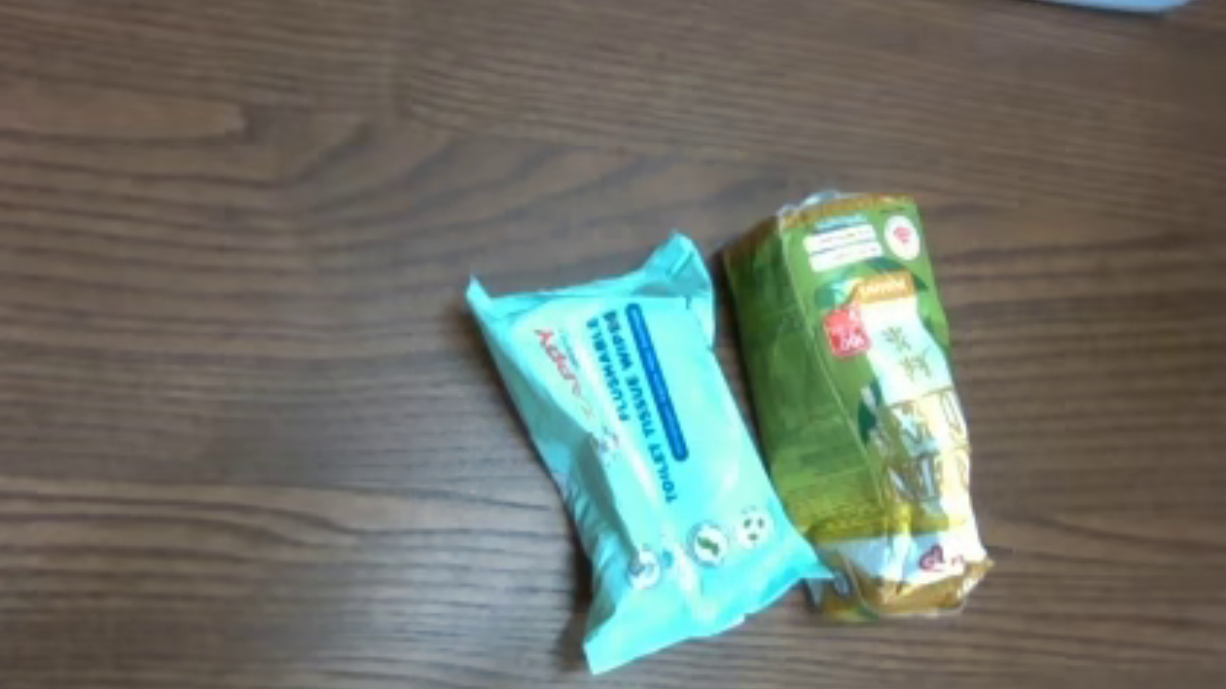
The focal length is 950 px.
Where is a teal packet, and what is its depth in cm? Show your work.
Position in the image: (699, 553)
Opposite edges: (595, 280), (711, 632)
Size in the image = √((711 − 595)² + (632 − 280)²) = 371 px
Physical size ≈ 11.4 cm
Depth = focal length × physical size / size in the image = 950 × 11.4 / 371 = 29.2 cm
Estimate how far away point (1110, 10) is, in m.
0.39
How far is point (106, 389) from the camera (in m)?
0.28
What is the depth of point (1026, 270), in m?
0.37
